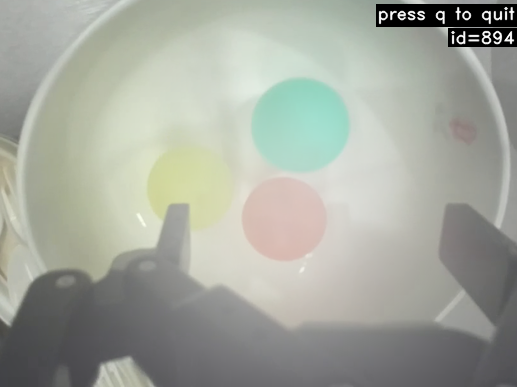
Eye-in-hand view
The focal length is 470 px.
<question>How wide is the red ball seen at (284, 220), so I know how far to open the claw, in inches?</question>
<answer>Looks like 1.5 in.</answer>
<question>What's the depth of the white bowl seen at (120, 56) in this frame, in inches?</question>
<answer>About 7.0 in from the camera.</answer>
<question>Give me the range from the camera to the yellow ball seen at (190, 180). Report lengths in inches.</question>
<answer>About 8.0 in from the camera.</answer>
